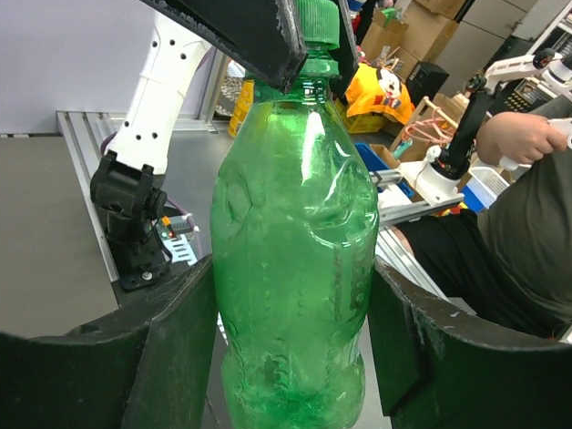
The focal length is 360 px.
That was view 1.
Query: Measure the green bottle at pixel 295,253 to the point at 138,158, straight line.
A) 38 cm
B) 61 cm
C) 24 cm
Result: A) 38 cm
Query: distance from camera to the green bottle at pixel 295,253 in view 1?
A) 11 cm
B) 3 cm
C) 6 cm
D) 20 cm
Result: A) 11 cm
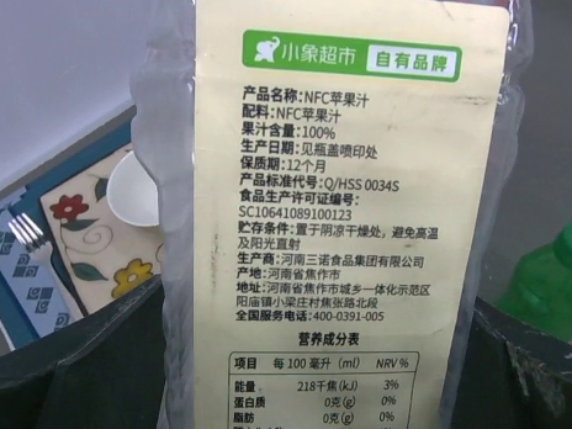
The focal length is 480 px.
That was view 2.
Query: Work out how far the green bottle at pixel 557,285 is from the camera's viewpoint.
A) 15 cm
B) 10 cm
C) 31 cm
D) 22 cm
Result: C) 31 cm
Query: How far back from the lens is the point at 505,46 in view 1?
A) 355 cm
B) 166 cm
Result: A) 355 cm
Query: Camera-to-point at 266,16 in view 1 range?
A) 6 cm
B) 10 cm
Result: B) 10 cm
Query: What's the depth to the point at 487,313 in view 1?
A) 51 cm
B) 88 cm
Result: B) 88 cm
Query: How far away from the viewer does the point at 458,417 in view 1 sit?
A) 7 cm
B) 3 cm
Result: A) 7 cm
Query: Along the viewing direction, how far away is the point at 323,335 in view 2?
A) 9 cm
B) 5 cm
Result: A) 9 cm
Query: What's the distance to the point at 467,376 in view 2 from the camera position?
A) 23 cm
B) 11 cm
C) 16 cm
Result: B) 11 cm
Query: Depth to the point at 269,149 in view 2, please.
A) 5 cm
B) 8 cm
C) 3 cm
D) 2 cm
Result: B) 8 cm
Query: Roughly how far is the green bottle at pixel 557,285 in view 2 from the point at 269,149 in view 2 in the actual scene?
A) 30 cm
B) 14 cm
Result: A) 30 cm
